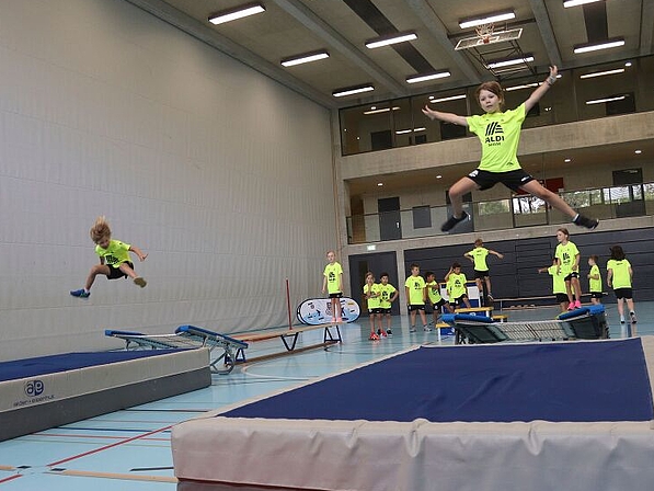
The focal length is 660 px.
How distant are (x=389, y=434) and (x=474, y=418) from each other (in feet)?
1.33

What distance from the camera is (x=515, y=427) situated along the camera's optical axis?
2500mm

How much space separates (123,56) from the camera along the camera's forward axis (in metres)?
15.5

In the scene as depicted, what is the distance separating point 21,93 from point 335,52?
37.0 ft

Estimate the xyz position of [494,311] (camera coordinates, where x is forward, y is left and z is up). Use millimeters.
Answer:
(22764, -5780, -2285)

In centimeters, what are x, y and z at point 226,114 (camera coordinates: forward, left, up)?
(1949, 297, 385)

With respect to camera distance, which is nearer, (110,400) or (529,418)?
(529,418)

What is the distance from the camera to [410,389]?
3.64 meters

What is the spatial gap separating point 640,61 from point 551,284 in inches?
345

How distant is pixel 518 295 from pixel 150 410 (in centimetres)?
1991

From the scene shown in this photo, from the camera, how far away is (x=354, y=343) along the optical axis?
562 inches

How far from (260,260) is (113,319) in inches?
267

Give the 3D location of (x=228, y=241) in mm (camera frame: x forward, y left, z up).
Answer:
(18954, 2824, 110)

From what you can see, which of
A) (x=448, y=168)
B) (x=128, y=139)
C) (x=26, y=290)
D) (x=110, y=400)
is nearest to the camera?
(x=110, y=400)

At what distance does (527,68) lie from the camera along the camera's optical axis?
2429cm

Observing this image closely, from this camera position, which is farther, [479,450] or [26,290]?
[26,290]

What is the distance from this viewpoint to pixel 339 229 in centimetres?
2681

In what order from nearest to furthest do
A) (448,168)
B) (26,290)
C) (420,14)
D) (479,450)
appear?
(479,450) < (26,290) < (420,14) < (448,168)

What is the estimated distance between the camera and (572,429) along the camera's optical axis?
7.91 feet

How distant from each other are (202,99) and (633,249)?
15.8 meters

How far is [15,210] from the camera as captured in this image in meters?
12.3

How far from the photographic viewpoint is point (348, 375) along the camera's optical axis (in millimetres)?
4585

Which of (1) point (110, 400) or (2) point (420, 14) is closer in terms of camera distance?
(1) point (110, 400)
